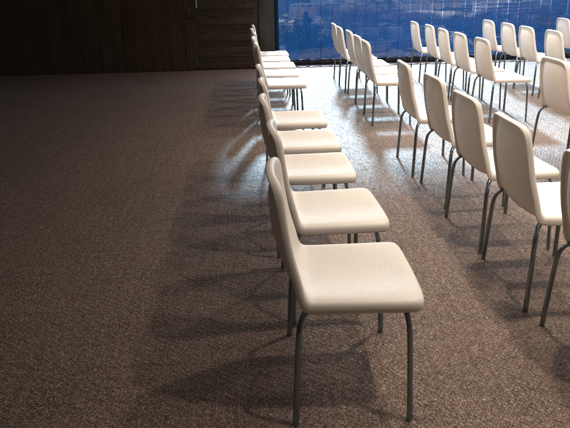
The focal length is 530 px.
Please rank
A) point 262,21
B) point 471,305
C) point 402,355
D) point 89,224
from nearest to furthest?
point 402,355 < point 471,305 < point 89,224 < point 262,21

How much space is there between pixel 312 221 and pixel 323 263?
357 mm

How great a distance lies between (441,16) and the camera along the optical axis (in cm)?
943

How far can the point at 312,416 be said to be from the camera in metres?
2.08

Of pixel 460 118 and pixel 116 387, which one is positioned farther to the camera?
pixel 460 118

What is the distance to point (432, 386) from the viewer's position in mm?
2203

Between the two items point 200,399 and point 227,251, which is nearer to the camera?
point 200,399

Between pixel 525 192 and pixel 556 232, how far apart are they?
0.70 meters

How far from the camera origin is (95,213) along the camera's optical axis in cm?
375

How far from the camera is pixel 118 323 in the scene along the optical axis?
261cm

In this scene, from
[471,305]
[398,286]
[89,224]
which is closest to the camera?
[398,286]

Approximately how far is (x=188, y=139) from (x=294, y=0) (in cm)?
499

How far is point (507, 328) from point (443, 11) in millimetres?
8230

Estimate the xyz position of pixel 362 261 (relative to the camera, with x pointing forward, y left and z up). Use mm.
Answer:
(2166, -307, -185)

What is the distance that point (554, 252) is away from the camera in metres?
3.08

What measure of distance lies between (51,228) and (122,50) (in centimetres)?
639

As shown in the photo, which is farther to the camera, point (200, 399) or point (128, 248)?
point (128, 248)

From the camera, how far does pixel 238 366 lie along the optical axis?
2326 millimetres

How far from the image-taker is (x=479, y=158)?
9.88 ft

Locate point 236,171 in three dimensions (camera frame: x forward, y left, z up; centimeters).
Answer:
(446, 41, 35)

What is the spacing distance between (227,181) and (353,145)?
1423 millimetres

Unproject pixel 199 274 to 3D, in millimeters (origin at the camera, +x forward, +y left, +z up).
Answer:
(2990, 465, -326)

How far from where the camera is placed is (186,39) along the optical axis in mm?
9072
